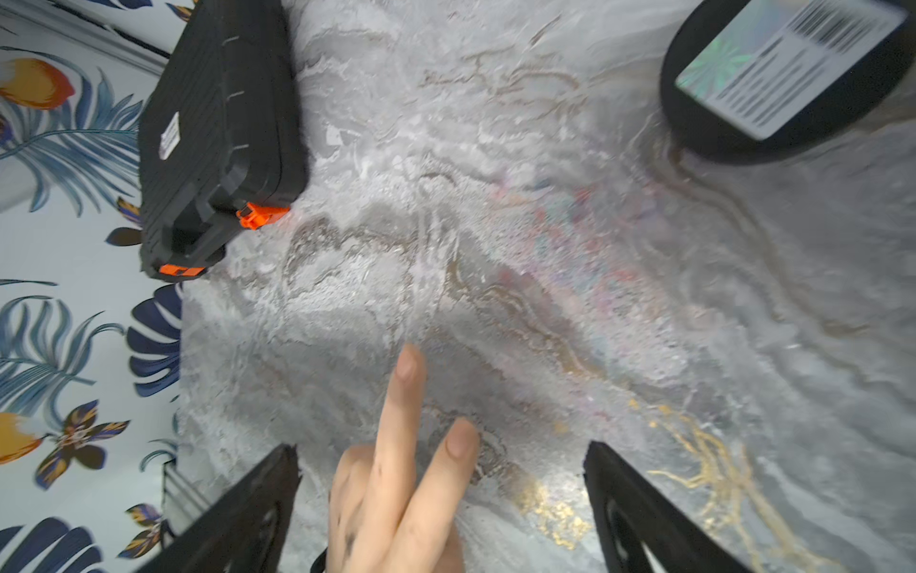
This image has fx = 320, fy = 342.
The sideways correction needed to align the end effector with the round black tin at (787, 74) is 0.150m right.
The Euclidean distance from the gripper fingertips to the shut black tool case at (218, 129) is 0.400m.
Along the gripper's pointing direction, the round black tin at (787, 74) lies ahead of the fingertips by 0.102m.
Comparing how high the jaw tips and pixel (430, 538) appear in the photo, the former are higher.
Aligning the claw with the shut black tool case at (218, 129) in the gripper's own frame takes 0.244m left and 0.070m up.
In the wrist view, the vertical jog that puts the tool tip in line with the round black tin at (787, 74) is 0.100m up.
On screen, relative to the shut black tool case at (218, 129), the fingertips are lower.
